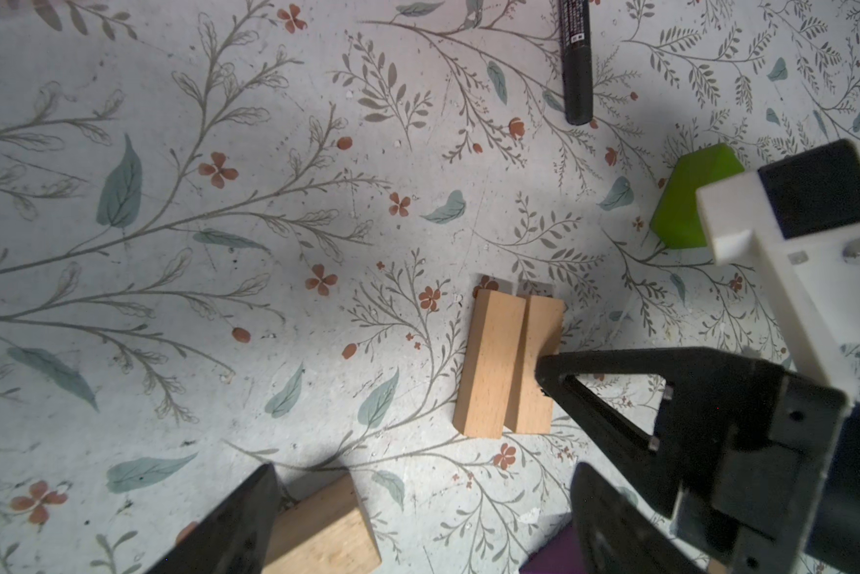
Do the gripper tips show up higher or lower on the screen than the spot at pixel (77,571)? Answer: higher
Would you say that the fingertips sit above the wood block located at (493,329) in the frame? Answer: no
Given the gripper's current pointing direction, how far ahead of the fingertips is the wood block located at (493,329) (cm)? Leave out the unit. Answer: 9.2
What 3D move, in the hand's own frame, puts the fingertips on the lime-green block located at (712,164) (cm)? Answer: right by 19.9, then up by 6.1, then forward by 17.4
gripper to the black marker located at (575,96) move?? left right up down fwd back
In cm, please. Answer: right by 9.6, then up by 9.8, then forward by 17.1
